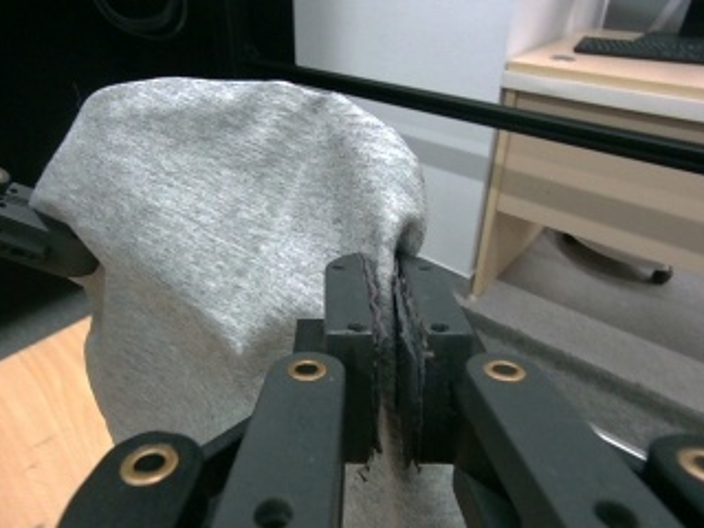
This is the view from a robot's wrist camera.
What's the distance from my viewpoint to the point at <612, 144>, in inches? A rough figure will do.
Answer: 32 in or so.
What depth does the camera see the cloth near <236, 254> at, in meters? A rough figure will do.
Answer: Approximately 0.15 m.
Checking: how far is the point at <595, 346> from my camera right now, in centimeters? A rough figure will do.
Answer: The depth is 139 cm.
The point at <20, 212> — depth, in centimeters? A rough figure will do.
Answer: I'd say 18 cm.
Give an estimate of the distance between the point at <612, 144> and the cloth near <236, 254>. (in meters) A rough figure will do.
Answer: It comes to 0.85 m.
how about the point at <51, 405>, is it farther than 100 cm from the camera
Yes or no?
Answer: No.
